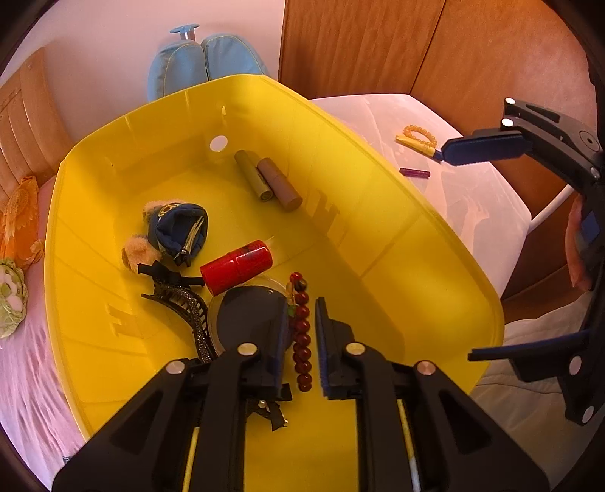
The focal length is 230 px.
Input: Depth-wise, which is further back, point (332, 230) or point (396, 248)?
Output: point (332, 230)
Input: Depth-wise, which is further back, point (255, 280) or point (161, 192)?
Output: point (161, 192)
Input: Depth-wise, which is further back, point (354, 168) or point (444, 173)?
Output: point (444, 173)
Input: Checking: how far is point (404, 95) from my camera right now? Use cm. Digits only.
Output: 51.1
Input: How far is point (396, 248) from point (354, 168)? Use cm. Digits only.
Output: 6.8
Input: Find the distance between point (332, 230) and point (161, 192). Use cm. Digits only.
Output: 21.6
